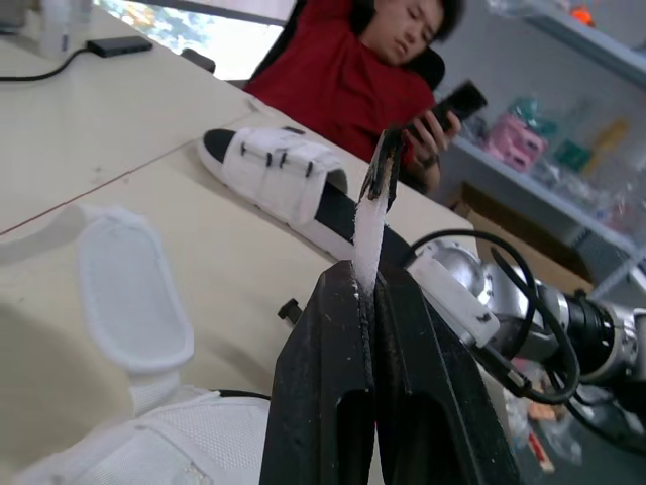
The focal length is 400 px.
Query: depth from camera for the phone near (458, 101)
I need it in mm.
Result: The depth is 778mm.
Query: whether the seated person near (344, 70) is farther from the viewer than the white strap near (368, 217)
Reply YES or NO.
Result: YES.
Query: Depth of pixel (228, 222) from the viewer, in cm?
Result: Roughly 35.7cm.
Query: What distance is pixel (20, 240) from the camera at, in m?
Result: I'd say 0.247m.
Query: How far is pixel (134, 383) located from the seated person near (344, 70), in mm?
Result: I get 922mm.
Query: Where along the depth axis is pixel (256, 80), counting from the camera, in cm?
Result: Its depth is about 88.7cm.
